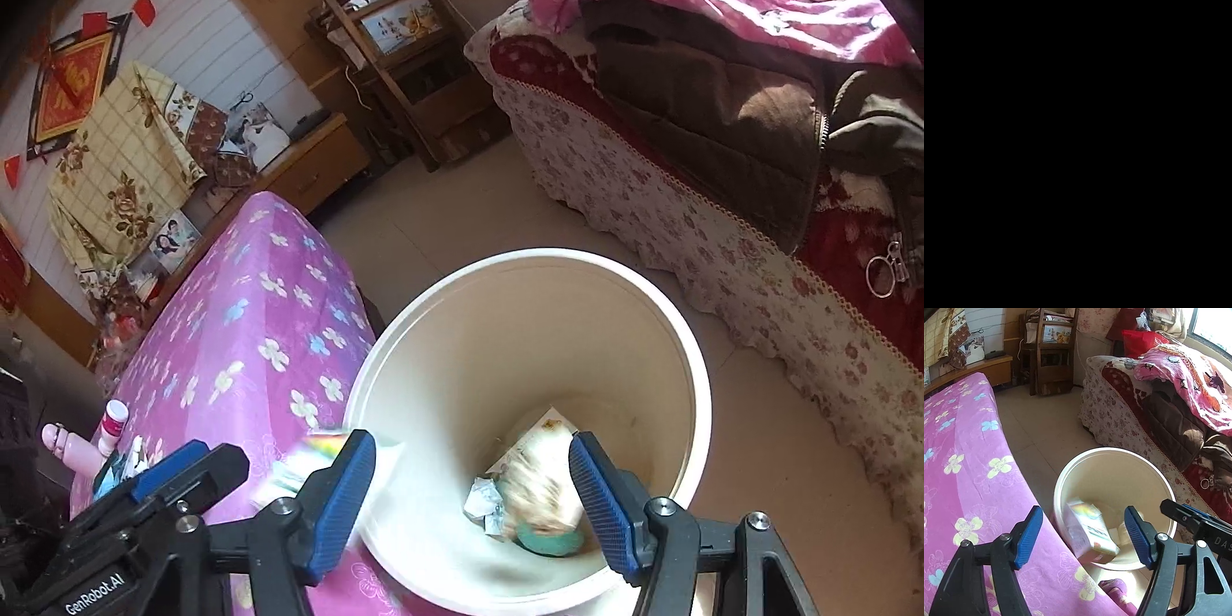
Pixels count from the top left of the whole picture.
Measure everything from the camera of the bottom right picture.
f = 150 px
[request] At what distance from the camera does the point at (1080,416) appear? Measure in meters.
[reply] 0.92 m.
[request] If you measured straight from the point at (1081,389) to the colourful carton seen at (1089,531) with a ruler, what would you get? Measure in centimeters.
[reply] 153 cm.
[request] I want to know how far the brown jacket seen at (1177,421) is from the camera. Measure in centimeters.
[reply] 38 cm.
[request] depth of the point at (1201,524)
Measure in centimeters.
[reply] 8 cm.
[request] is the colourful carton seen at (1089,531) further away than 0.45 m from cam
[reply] Nope.
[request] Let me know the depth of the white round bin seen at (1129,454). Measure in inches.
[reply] 13 in.
